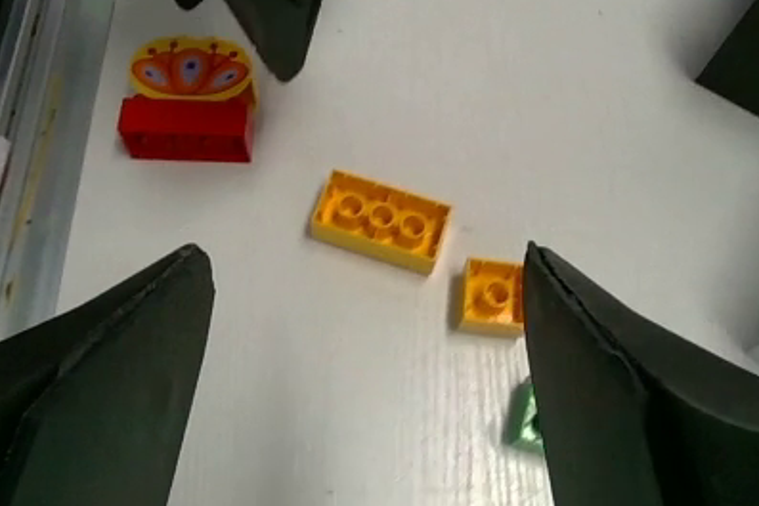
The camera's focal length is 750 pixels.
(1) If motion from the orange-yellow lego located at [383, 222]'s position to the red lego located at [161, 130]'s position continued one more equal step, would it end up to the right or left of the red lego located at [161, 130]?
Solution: left
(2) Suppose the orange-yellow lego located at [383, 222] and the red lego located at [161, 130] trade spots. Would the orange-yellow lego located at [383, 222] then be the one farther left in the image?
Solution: yes
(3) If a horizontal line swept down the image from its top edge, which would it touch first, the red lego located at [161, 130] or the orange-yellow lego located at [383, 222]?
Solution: the red lego
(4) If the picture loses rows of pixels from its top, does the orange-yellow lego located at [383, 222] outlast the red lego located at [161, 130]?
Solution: yes
